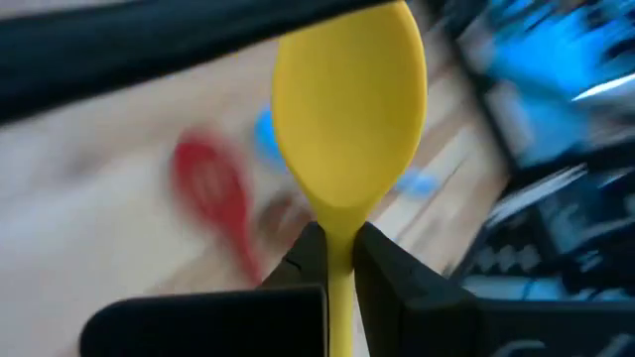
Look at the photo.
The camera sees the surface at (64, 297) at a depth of 19.9 centimetres.
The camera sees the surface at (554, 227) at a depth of 63.3 centimetres.
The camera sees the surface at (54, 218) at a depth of 20.2 centimetres.
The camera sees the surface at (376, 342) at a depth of 7.6 centimetres.
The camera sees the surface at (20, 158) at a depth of 19.7 centimetres.
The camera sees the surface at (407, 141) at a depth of 8.3 centimetres.
